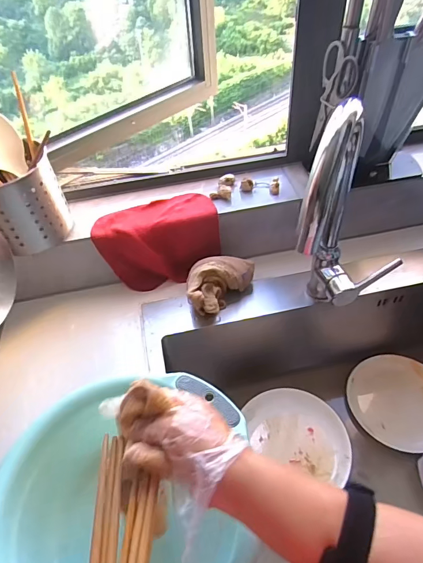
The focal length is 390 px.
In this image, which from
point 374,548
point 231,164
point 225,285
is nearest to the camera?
point 374,548

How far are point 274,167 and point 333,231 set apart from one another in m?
0.189

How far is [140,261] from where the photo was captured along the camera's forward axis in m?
0.652

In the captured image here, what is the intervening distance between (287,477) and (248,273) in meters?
0.380

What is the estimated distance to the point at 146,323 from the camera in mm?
646

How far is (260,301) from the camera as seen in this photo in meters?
0.733

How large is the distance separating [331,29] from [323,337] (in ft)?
1.990

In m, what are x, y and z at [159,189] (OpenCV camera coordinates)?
(-0.093, -0.167, 0.712)

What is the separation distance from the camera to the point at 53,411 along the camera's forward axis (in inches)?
17.87

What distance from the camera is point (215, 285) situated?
2.071 feet

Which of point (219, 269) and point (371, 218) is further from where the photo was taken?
point (371, 218)

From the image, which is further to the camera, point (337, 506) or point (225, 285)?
point (225, 285)

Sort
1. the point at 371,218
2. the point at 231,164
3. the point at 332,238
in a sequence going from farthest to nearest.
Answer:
1. the point at 371,218
2. the point at 231,164
3. the point at 332,238

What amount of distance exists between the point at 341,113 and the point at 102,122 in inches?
22.63

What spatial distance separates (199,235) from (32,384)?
33.5 centimetres

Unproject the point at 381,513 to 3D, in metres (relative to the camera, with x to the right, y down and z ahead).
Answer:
(0.124, 0.169, 0.286)

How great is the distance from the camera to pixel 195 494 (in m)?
0.299

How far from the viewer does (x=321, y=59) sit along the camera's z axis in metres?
0.570

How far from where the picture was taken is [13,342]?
617mm

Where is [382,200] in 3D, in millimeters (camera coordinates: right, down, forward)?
(336, -160, 774)

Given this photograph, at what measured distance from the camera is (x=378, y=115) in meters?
0.600

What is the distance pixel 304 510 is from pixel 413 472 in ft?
1.456

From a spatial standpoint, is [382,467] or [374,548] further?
[382,467]
